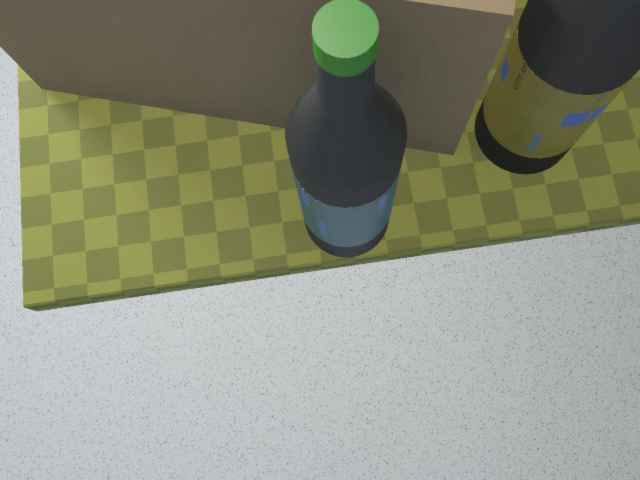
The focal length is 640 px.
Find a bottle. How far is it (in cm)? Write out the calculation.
Position in the image: (346, 135)
Edges: (289, 115), (406, 141)
Apparent span = sqrt((406 - 289)^2 + (141 - 115)^2) = 120 px
True span: about 7.2 cm
Depth = focal length * true span / apparent span = 640 * 7.2 / 120 = 38.4 cm
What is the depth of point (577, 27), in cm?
37.2
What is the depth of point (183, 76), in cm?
53.8
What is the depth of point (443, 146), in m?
0.57
